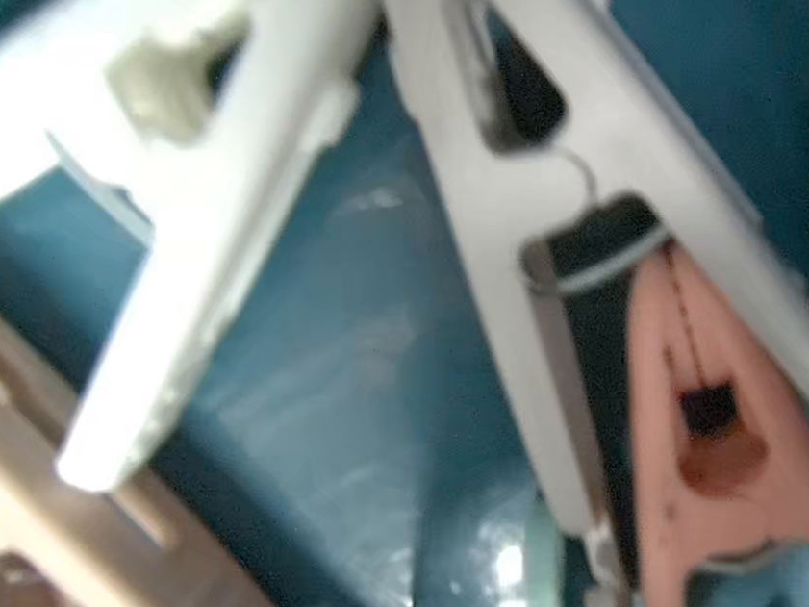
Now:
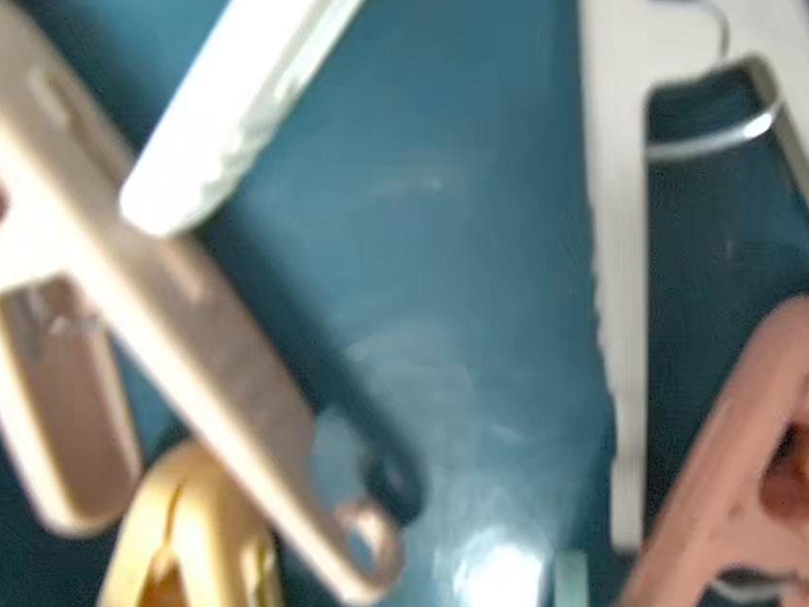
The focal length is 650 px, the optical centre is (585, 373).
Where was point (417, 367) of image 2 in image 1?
[385, 548]
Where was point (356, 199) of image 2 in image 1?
[306, 392]
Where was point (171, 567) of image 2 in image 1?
out of view
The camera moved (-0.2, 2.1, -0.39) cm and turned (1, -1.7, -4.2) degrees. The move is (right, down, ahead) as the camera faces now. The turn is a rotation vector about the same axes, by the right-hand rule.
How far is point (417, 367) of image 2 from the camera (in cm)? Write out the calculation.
Match in image 1: (385, 548)
Lens distortion: small, but non-square pixels can throw off triangulation
Estimated depth ~ 8.7 cm
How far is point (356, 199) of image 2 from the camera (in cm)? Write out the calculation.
Match in image 1: (306, 392)
Lens distortion: small, but non-square pixels can throw off triangulation
Estimated depth ~ 8.0 cm
